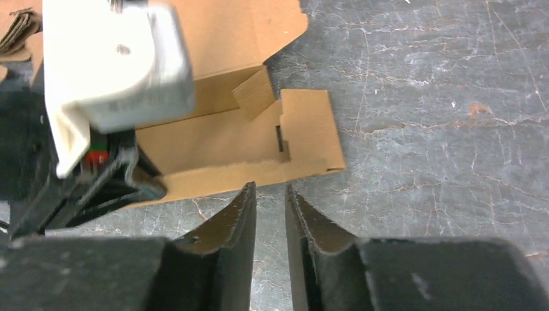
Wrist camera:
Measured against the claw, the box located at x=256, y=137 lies left.
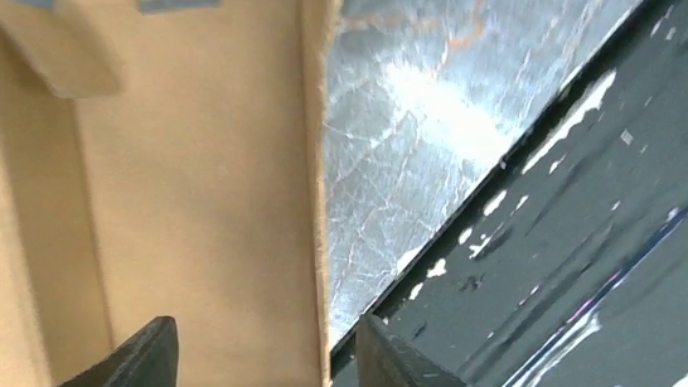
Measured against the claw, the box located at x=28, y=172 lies left.
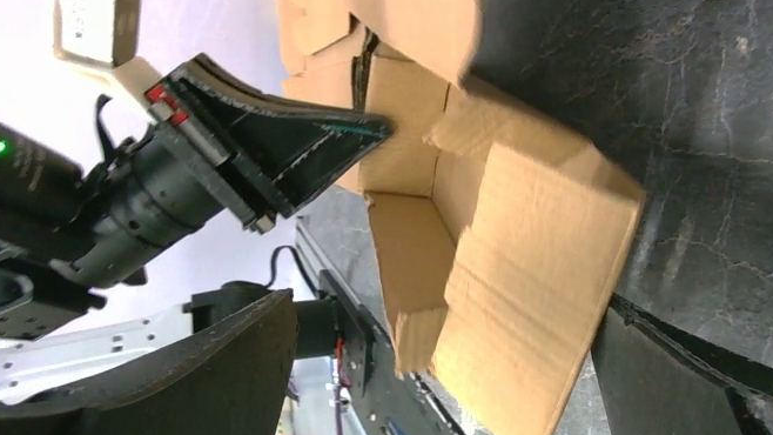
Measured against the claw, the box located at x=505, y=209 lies right.
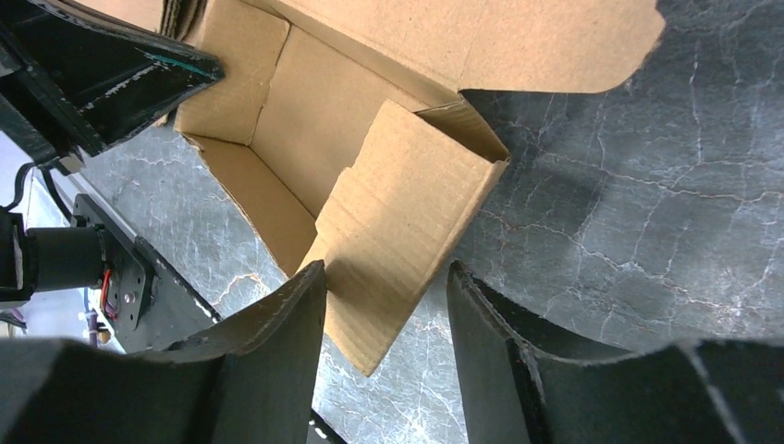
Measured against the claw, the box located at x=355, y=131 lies left.
